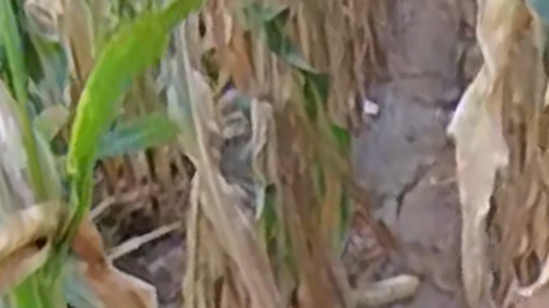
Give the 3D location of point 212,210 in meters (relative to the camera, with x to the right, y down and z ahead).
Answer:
(-0.108, 0.099, 1.996)

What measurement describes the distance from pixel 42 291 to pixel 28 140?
0.518ft

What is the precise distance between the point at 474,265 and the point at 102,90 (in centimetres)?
37.3

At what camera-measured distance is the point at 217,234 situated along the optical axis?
79.88 inches

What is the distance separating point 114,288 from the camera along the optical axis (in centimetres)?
129.3

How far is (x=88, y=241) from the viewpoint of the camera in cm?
119.6

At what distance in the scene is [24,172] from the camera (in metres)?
1.140

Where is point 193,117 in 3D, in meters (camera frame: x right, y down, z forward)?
(-0.137, -0.061, 1.939)

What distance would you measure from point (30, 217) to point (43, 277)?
196 millimetres

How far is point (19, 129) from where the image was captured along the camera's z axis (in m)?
1.139

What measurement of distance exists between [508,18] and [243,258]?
1102 mm

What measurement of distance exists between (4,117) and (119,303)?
27.6 centimetres

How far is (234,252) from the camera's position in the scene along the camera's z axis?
2.070m

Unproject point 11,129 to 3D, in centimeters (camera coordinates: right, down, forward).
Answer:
(-27.1, -2.5, 117.9)

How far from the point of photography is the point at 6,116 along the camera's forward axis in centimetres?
118.8

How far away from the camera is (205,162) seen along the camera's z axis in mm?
1949

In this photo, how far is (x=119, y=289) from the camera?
4.268 ft
